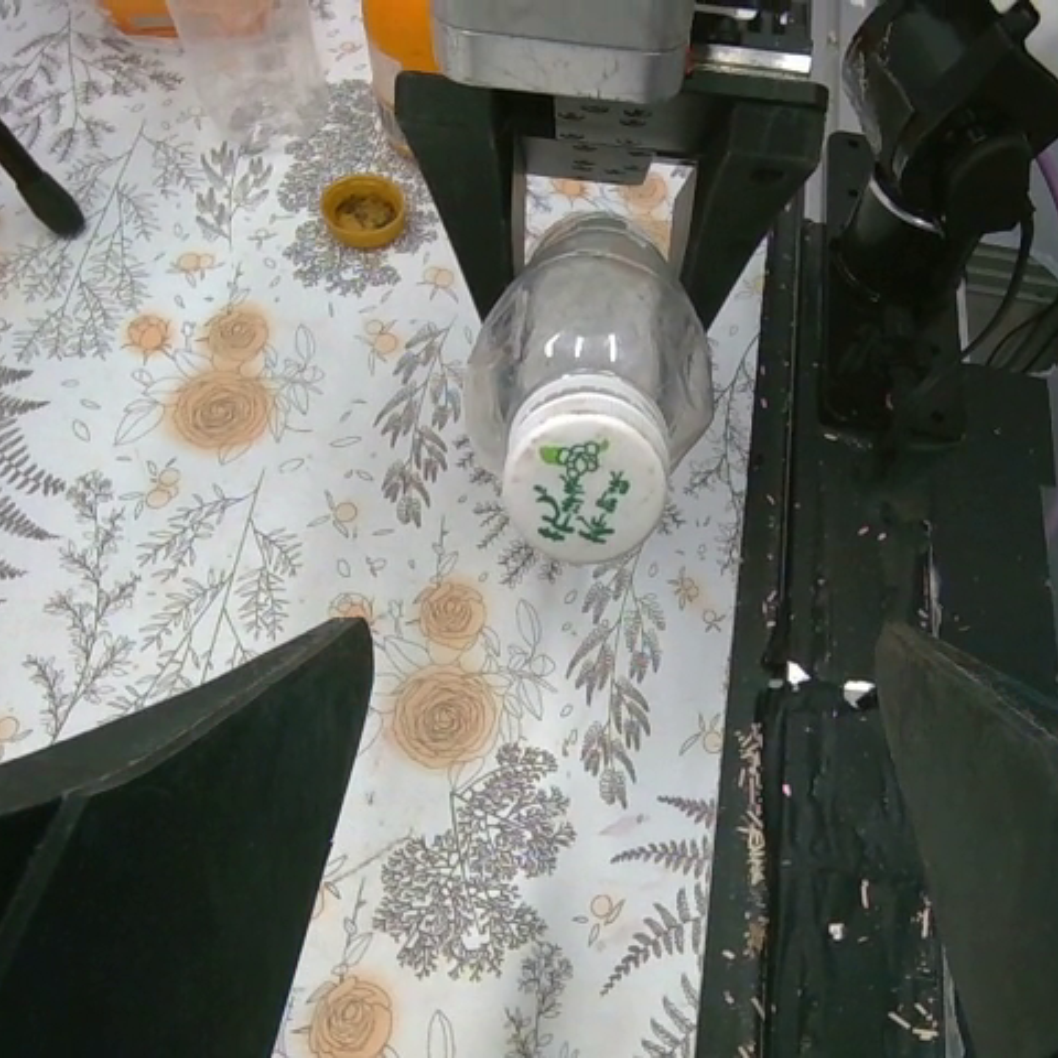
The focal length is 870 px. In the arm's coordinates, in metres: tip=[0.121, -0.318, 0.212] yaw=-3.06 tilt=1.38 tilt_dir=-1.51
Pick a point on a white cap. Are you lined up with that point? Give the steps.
White cap: at (578, 492)
Where the gripper would land if lowered vertically: (573, 834)
Gap right in the picture ≈ -0.009 m
Gap up in the picture ≈ 0.024 m
Picture right, in the arm's axes = (cos(yaw), sin(yaw)) = (cos(-3.06), sin(-3.06)) = (-0.997, -0.082)
Picture up, in the arm's axes = (-sin(yaw), cos(yaw)) = (0.082, -0.997)
Move = gap right · picture right + gap up · picture up = -0.009 · (-0.997, -0.082) + 0.024 · (0.082, -0.997) = (0.011, -0.023) m
Target = tip + move = (0.121, -0.318) + (0.011, -0.023) = (0.132, -0.341) m
Length of the move = √(0.011² + (-0.023)²) = 0.025 m
Lined up (within 0.02 m)? 0.025 ≥ 0.02, so no
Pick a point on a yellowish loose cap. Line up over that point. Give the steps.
Yellowish loose cap: at (366, 210)
Where the gripper would land if lowered vertically: (573, 834)
Gap right in the picture ≈ -0.117 m
Gap up in the picture ≈ 0.296 m
Picture right, in the arm's axes = (cos(yaw), sin(yaw)) = (cos(-3.06), sin(-3.06)) = (-0.997, -0.082)
Picture up, in the arm's axes = (-sin(yaw), cos(yaw)) = (0.082, -0.997)
Move = gap right · picture right + gap up · picture up = -0.117 · (-0.997, -0.082) + 0.296 · (0.082, -0.997) = (0.141, -0.286) m
Target = tip + move = (0.121, -0.318) + (0.141, -0.286) = (0.262, -0.604) m
Length of the move = √(0.141² + (-0.286)²) = 0.319 m
Lined up before moving (within 0.02 m)? 0.319 ≥ 0.02, so no
